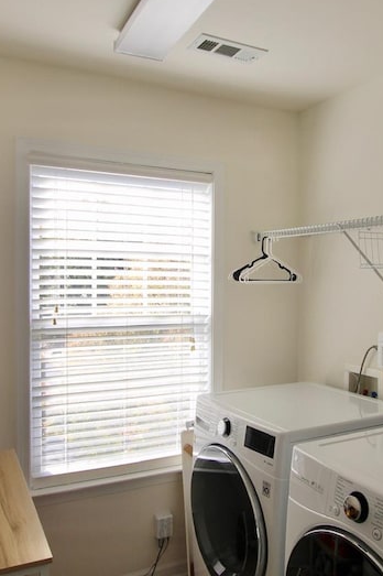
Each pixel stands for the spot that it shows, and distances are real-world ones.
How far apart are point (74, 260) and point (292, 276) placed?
115 centimetres

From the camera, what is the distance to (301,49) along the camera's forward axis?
213cm

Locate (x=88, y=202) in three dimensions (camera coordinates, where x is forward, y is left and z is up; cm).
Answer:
(244, 47, 39)

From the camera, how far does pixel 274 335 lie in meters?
2.86

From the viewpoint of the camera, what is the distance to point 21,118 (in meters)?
2.33

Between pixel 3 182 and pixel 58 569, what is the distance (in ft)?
5.73

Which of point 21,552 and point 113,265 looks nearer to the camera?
point 21,552

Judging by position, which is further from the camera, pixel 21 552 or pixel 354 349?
pixel 354 349

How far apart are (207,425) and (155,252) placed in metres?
0.88

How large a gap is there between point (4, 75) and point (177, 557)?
2401 mm

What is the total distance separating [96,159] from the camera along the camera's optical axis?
245 cm

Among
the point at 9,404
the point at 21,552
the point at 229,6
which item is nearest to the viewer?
the point at 21,552

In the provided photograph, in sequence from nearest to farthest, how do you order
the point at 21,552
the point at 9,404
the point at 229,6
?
the point at 21,552, the point at 229,6, the point at 9,404

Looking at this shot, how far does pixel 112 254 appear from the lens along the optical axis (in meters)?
2.48

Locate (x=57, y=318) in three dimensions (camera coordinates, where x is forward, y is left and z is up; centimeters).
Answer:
(236, 60, -14)

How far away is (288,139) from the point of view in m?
2.91

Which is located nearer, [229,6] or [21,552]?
[21,552]

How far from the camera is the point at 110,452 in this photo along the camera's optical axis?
2462mm

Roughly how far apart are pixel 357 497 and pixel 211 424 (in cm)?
90

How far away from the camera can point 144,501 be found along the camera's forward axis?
251cm

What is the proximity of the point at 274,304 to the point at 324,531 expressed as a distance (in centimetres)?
156

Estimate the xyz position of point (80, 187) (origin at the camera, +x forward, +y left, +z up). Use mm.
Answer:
(2431, 502, 453)

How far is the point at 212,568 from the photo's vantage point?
209 cm
